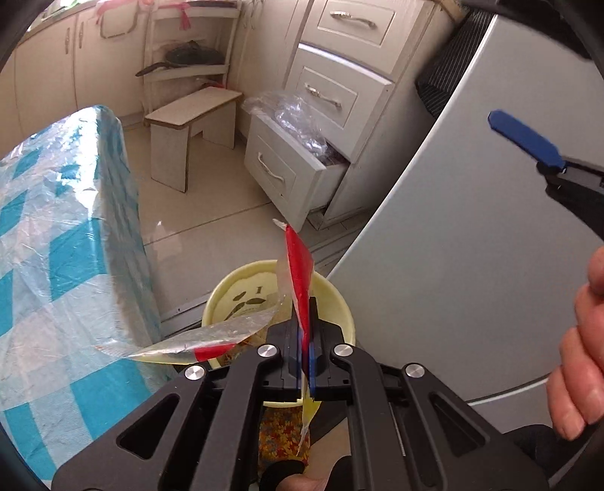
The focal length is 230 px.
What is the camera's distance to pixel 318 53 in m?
0.44

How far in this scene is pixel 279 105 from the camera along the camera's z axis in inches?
21.21

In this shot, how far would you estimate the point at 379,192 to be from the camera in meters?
0.75

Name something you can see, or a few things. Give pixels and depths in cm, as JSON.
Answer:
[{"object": "yellow bin", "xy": [342, 302], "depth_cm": 34.3}, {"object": "snack wrapper", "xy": [299, 272], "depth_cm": 10.2}]

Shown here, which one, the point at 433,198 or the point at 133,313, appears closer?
the point at 133,313

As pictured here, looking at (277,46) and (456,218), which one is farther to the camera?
(277,46)

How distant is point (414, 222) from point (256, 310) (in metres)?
0.35

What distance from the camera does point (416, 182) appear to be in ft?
0.88

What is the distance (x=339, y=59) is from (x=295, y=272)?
1.797 ft

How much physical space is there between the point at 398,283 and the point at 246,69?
88.8cm

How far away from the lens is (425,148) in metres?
0.24

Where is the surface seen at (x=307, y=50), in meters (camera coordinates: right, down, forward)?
(0.019, -0.521, 0.457)

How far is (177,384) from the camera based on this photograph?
57 millimetres

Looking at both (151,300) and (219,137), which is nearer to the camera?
(151,300)

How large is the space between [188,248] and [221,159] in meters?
0.44

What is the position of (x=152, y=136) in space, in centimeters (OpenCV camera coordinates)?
(-48.0, -35.4, 58.4)

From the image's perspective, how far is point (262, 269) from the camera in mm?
358

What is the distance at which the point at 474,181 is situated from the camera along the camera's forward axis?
20.6 centimetres
